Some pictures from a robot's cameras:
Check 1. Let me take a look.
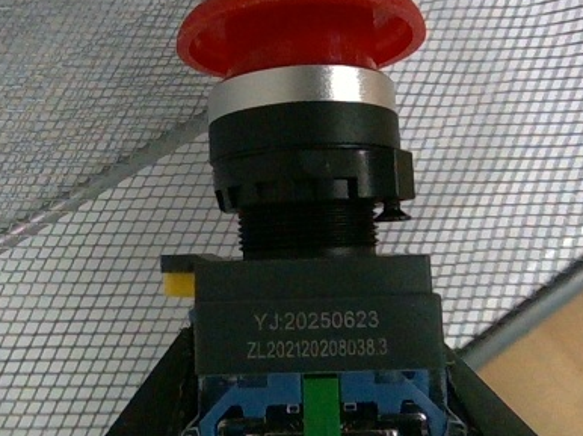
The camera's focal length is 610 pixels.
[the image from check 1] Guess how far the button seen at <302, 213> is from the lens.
About 8.2cm.
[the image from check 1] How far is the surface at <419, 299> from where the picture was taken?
It's roughly 7.9cm from the lens.
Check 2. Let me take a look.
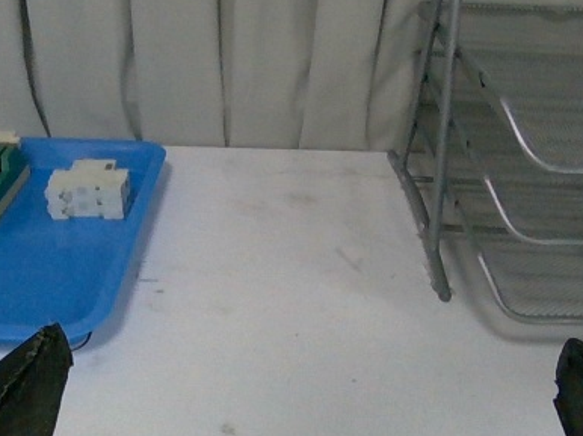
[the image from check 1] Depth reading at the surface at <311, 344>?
That's 7.7cm.
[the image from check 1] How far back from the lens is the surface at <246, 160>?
8.2cm, roughly.
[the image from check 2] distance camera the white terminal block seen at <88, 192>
Roughly 59.1cm.
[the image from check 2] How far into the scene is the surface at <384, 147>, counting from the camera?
I'd estimate 76.4cm.
